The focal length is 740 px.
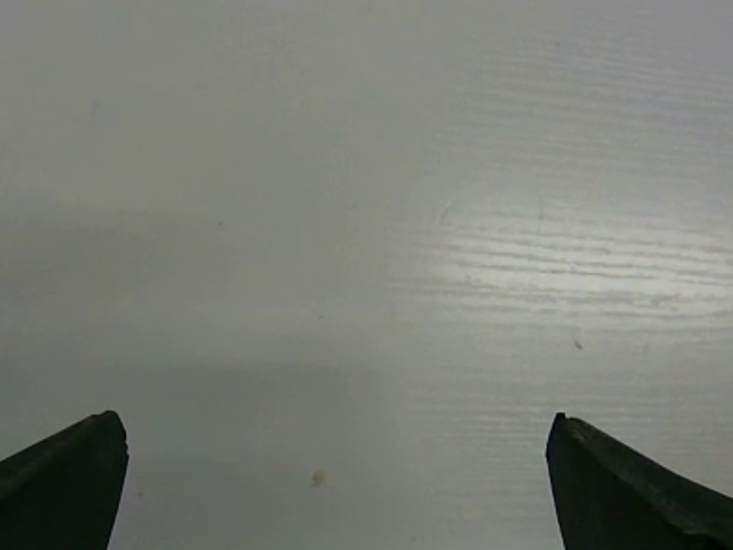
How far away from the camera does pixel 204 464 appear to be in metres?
0.259

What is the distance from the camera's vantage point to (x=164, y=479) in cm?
25.8

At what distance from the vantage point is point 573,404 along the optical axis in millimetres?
267

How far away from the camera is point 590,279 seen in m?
0.267

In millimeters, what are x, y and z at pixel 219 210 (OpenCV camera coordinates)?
(-51, -22, 260)

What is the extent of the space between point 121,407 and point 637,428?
187mm

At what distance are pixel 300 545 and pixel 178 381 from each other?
0.074 m

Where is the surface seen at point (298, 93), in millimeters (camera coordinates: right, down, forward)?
(-23, -62, 262)

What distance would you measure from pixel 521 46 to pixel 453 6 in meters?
0.027

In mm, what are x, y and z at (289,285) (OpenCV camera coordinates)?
(-27, 4, 261)

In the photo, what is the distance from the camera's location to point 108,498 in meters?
0.136

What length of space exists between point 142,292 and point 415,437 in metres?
0.109

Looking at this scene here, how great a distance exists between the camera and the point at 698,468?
27.0 centimetres

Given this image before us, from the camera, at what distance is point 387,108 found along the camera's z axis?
0.864ft

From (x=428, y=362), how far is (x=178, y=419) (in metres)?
0.091

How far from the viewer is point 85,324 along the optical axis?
0.257 metres

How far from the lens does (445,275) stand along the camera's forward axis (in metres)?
0.264

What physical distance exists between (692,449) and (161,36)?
0.241 m
